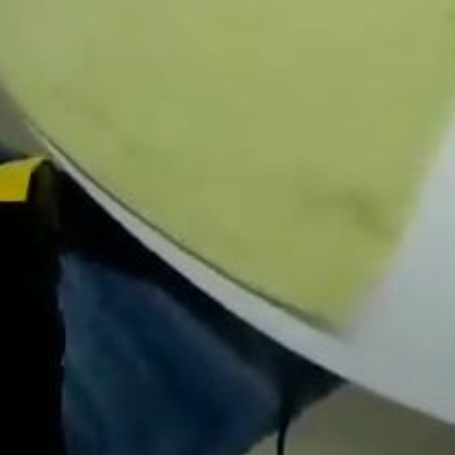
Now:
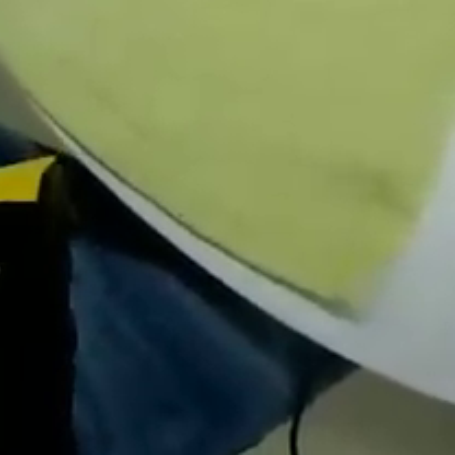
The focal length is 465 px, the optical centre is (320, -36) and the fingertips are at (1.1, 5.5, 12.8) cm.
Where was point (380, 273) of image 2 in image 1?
[364, 293]
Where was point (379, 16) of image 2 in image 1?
[366, 45]
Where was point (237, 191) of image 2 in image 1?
[227, 212]
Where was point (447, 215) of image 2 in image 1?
[429, 237]
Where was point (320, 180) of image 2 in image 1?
[307, 202]
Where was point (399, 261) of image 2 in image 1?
[381, 281]
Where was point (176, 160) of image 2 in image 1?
[168, 181]
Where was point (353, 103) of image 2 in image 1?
[338, 130]
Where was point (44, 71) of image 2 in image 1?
[40, 90]
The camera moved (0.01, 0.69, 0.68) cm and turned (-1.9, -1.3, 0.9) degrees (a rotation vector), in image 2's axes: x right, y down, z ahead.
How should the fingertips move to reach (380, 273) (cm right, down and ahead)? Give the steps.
Same point in image 1: (364, 293)
Lens distortion: too large to triangulate
Depth by eye: about 13.4 cm
Right of the camera: about 2.1 cm
Down from the camera: about 10.7 cm
Offset = (right, down, depth) - fingertips = (2.1, 10.7, 13.4) - (1.1, 5.5, 12.8) = (1.0, 5.2, 0.6) cm
Between the fingers? no
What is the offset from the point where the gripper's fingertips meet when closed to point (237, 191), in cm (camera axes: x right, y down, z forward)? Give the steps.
Same point in image 1: (227, 212)
Lens distortion: too large to triangulate
Depth by eye: about 16.2 cm
Right of the camera: about -3.2 cm
Down from the camera: about 8.8 cm
Offset = (right, down, depth) - fingertips = (-3.2, 8.8, 16.2) - (1.1, 5.5, 12.8) = (-4.3, 3.3, 3.4) cm
Between the fingers? no
